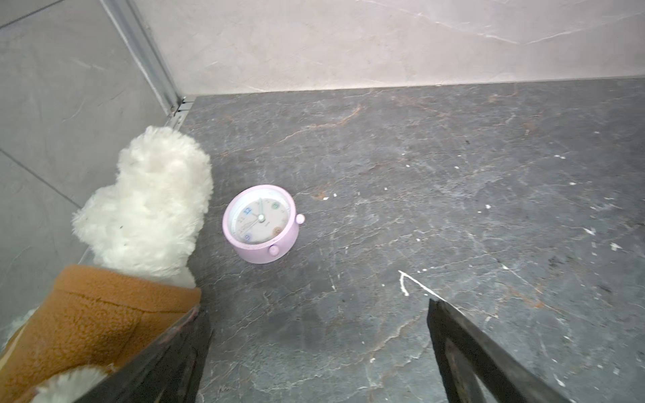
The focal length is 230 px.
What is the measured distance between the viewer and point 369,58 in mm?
473

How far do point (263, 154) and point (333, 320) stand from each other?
0.255 m

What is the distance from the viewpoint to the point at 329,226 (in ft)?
0.947

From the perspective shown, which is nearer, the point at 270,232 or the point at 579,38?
the point at 270,232

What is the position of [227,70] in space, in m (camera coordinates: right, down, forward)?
(-0.204, -0.244, 0.484)

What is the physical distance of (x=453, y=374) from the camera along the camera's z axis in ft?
0.275

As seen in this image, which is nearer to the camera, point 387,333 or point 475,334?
point 475,334

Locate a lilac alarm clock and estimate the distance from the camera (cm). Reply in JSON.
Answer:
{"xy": [260, 223], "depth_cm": 26.7}

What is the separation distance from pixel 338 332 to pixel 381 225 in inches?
4.99

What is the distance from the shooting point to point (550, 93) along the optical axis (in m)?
0.452

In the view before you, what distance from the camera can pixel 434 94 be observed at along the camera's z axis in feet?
1.507

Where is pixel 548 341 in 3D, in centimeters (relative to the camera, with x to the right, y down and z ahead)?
(21.1, 13.2, 21.0)

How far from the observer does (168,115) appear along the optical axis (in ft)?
1.597

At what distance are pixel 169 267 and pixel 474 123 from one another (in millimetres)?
486

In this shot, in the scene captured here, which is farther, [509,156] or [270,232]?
[509,156]

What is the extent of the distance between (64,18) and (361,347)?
54.2 centimetres

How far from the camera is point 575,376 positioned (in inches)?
7.64

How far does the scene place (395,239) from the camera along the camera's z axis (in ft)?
0.902
